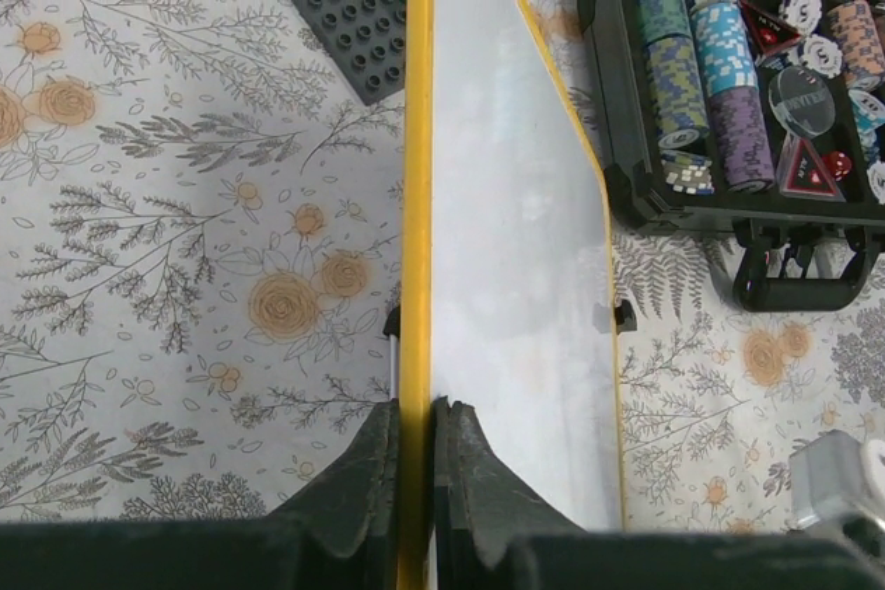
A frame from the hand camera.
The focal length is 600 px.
Query: How far does the TCP still need to travel forward to reach the level of the grey studded baseplate? (in cm) Answer in JSON.
Result: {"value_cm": 31.1}
Query: aligned with the grey studded baseplate within 2.9 cm? Answer in JSON.
Result: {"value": false}
